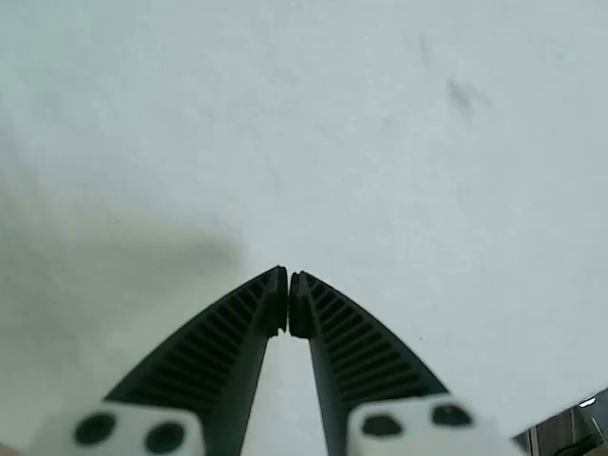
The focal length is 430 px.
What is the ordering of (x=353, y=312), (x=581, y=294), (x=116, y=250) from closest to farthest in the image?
(x=353, y=312), (x=116, y=250), (x=581, y=294)

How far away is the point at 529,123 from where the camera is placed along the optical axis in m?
0.169

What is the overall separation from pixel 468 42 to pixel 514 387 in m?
0.147

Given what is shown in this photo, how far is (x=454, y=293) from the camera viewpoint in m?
0.174

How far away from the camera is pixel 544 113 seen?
0.170m

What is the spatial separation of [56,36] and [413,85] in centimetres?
11.4

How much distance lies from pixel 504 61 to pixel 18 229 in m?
0.177

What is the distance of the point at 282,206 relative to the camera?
5.85 inches

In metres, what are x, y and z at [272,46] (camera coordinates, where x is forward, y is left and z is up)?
(0.138, 0.013, 0.058)

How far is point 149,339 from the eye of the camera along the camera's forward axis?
5.96 inches

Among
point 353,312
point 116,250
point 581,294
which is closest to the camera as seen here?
point 353,312

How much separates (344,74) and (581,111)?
106mm

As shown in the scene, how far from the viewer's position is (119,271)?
144 millimetres

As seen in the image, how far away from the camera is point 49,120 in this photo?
0.129 meters

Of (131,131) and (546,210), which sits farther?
(546,210)

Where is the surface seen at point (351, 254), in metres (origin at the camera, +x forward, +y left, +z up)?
(0.159, -0.014, -0.010)

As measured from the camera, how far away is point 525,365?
0.631ft

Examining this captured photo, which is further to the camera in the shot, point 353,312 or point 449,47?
point 449,47

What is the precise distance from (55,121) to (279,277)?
8.3 cm

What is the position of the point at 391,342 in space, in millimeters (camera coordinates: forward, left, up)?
(99, -18, -26)

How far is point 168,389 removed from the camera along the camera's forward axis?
0.086 metres

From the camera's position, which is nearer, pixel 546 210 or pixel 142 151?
pixel 142 151

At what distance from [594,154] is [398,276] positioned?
10.3cm
